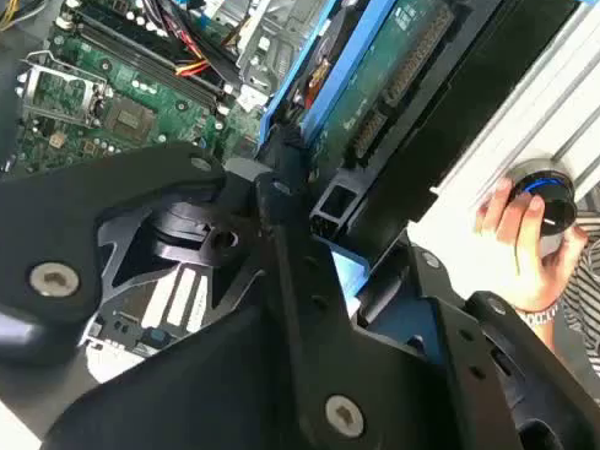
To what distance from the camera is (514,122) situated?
0.47 meters

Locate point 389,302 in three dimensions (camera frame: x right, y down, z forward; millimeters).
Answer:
(23, 19, 124)

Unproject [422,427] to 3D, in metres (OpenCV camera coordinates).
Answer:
(0.019, 0.031, 0.075)

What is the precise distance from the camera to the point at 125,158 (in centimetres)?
9.7

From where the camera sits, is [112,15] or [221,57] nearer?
[221,57]

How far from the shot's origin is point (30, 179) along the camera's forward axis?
79 millimetres

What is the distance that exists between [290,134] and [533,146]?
16.23 inches

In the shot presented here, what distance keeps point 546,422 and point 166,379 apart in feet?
0.24

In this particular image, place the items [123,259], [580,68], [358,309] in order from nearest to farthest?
[123,259]
[358,309]
[580,68]

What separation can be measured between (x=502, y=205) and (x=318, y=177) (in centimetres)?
40.4

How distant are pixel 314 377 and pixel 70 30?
42.9 centimetres

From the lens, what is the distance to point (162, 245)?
10.5 cm

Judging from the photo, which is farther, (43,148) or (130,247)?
(43,148)

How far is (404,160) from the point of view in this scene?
11.6 cm

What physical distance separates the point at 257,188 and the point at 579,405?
80 millimetres

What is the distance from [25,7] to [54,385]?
438 mm

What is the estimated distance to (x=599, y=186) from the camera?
28.26 inches

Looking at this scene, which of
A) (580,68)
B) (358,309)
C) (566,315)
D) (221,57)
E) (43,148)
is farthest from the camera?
(566,315)

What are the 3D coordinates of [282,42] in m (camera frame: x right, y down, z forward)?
(-0.010, -0.108, 0.283)

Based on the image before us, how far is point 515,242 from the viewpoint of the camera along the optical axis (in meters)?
0.47

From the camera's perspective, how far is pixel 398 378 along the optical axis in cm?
8.2

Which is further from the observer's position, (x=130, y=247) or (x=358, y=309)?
(x=358, y=309)

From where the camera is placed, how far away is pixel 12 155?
1.582 ft
